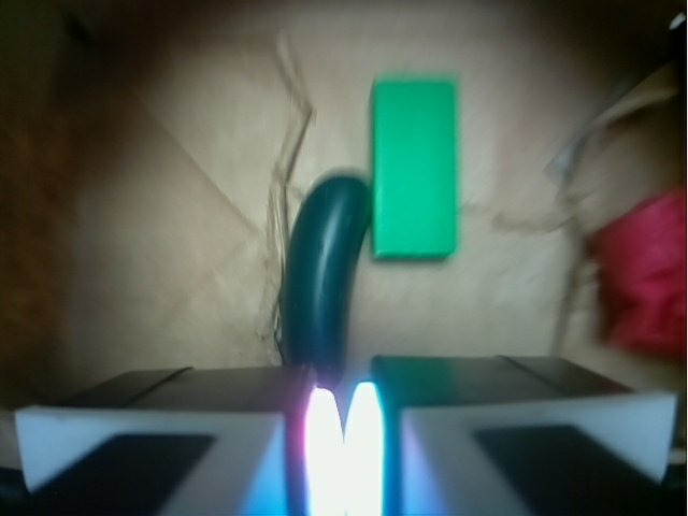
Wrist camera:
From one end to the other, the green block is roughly 62 mm.
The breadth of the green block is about 28 mm.
